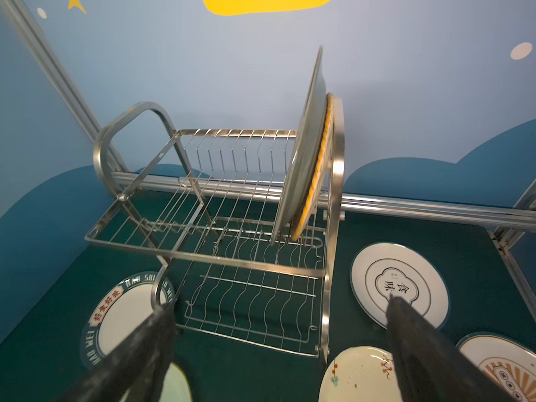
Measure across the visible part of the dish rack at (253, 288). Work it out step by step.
Physical span ≈ 31.3 cm
Edges: (107, 210), (337, 231)
Span in pixels = √((337 − 107)² + (231 − 210)²) = 231 px
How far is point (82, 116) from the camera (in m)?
0.668
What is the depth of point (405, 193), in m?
0.610
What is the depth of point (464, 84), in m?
0.424
